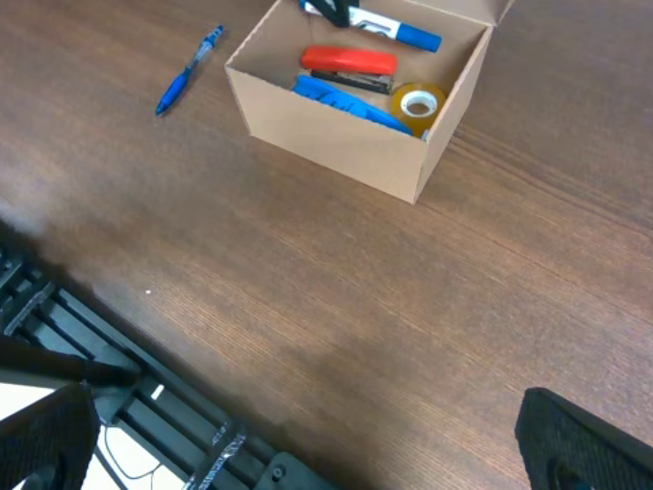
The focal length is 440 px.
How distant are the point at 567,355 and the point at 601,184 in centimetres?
16.9

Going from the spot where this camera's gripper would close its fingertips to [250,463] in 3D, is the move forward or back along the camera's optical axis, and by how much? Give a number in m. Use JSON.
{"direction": "forward", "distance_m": 0.243}

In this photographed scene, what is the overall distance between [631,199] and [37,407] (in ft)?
1.57

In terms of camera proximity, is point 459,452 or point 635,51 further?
point 635,51

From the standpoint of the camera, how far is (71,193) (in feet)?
1.53

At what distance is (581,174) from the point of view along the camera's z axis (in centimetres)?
42.8

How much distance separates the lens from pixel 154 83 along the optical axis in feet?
1.70

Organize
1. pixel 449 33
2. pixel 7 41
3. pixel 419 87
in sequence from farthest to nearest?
pixel 7 41, pixel 419 87, pixel 449 33

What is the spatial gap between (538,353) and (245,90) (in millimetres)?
342

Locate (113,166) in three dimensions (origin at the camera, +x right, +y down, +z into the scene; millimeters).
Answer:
(-236, -87, 477)

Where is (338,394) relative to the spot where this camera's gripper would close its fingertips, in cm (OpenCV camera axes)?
(1.3, 9.0, 27.5)

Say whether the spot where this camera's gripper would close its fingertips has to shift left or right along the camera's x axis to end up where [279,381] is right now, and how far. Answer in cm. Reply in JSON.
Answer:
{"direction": "left", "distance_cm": 3.6}

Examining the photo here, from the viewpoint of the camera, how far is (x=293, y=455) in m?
0.35

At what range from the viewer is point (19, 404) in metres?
0.39

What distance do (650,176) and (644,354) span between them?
0.17 m

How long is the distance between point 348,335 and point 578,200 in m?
0.25

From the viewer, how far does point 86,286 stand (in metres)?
0.42

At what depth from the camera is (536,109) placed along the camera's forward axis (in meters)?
0.46

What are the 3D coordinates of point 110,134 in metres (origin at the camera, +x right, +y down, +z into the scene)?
(-0.248, -0.127, 0.495)

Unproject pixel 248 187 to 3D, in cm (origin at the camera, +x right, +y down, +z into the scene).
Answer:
(-8.1, -6.0, 45.3)

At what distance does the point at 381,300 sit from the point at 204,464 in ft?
0.65

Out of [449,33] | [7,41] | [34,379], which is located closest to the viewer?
[34,379]

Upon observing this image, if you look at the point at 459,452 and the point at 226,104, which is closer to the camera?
the point at 459,452

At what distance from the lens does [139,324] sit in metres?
0.41

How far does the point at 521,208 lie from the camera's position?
0.42 meters

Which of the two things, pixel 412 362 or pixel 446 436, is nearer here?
pixel 446 436

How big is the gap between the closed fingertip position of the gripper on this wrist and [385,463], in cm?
29.2
